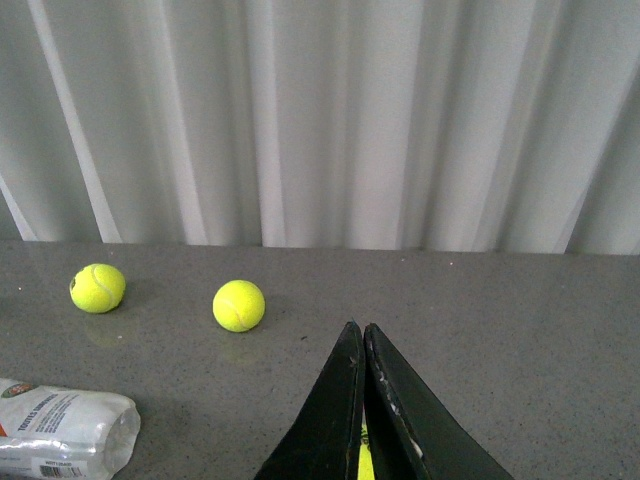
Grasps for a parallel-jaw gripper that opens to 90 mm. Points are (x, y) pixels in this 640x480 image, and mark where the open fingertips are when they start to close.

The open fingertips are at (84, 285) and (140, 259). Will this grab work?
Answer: No

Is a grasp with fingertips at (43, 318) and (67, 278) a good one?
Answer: No

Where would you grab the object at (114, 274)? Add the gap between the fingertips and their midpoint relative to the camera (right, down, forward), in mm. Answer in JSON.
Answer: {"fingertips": [[73, 306], [124, 273]], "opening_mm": 83, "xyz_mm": [-304, 61, 547]}

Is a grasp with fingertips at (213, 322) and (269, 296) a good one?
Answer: Yes

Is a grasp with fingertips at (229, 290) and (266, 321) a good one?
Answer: Yes

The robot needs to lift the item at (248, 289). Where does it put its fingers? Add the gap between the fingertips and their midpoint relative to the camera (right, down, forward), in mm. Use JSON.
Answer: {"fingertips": [[210, 317], [268, 299]], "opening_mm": 79, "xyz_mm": [-105, 83, 520]}

